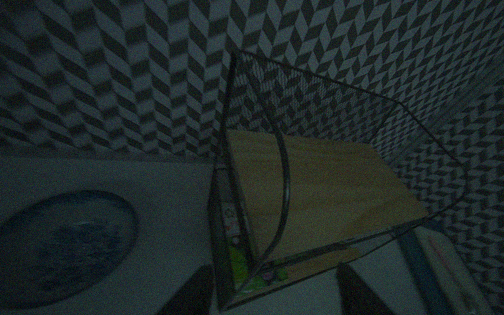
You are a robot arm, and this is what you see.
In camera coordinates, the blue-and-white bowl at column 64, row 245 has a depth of 21.1 cm.
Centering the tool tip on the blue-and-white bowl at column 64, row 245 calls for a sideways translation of 23.7 cm left.
